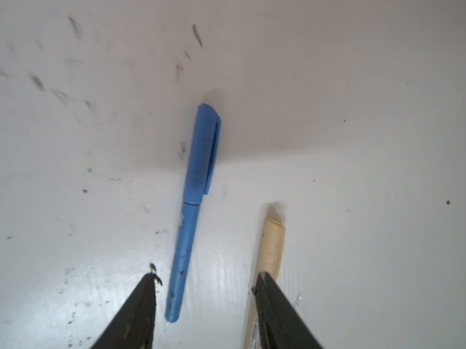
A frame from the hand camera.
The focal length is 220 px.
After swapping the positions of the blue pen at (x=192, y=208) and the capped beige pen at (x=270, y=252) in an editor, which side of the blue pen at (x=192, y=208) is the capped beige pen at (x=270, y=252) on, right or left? Left
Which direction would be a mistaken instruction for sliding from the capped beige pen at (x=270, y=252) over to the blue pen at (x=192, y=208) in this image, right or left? Right
